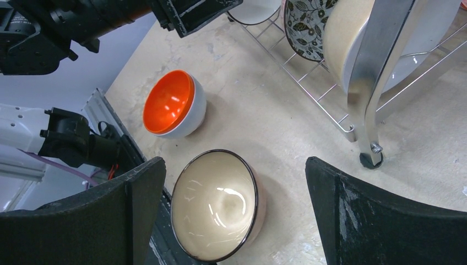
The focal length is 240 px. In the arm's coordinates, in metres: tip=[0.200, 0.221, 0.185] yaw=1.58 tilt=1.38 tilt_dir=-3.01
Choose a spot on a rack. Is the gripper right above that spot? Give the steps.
Rack: pixel (367, 110)
Going straight down, the gripper lands at: (315, 203)
Offset right in the image ≈ 0.077 m
Offset up in the image ≈ 0.031 m
Image right, in the arm's axes = (cos(yaw), sin(yaw)) = (cos(1.58), sin(1.58)) = (-0.009, 1.000)
Image up, in the arm's axes = (-sin(yaw), cos(yaw)) = (-1.000, -0.009)
Move = offset right × image right + offset up × image up = 0.077 × (-0.009, 1.000) + 0.031 × (-1.000, -0.009) = (-0.032, 0.077) m
New position = tip + move = (0.200, 0.221) + (-0.032, 0.077) = (0.168, 0.298) m
Distance to move = √((-0.032)² + 0.077²) = 0.083 m
Lined up (within 0.02 m)? 0.083 ≥ 0.02, so no
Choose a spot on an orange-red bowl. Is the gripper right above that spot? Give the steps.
Orange-red bowl: pixel (169, 100)
Going straight down, the gripper lands at: (315, 203)
Offset right in the image ≈ -0.214 m
Offset up in the image ≈ 0.188 m
Image right, in the arm's axes = (cos(yaw), sin(yaw)) = (cos(1.58), sin(1.58)) = (-0.009, 1.000)
Image up, in the arm's axes = (-sin(yaw), cos(yaw)) = (-1.000, -0.009)
Move = offset right × image right + offset up × image up = -0.214 × (-0.009, 1.000) + 0.188 × (-1.000, -0.009) = (-0.186, -0.216) m
New position = tip + move = (0.200, 0.221) + (-0.186, -0.216) = (0.014, 0.005) m
Distance to move = √((-0.186)² + (-0.216)²) = 0.285 m
Lined up (within 0.02 m)? 0.285 ≥ 0.02, so no
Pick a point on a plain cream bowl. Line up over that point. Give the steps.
Plain cream bowl: pixel (218, 213)
Going straight down, the gripper lands at: (315, 203)
Offset right in the image ≈ -0.139 m
Offset up in the image ≈ -0.002 m
Image right, in the arm's axes = (cos(yaw), sin(yaw)) = (cos(1.58), sin(1.58)) = (-0.009, 1.000)
Image up, in the arm's axes = (-sin(yaw), cos(yaw)) = (-1.000, -0.009)
Move = offset right × image right + offset up × image up = -0.139 × (-0.009, 1.000) + (-0.002) × (-1.000, -0.009) = (0.003, -0.139) m
New position = tip + move = (0.200, 0.221) + (0.003, -0.139) = (0.203, 0.082) m
Distance to move = √(0.003² + (-0.139)²) = 0.139 m
Already lined up (within 0.02 m)? 0.139 ≥ 0.02, so no
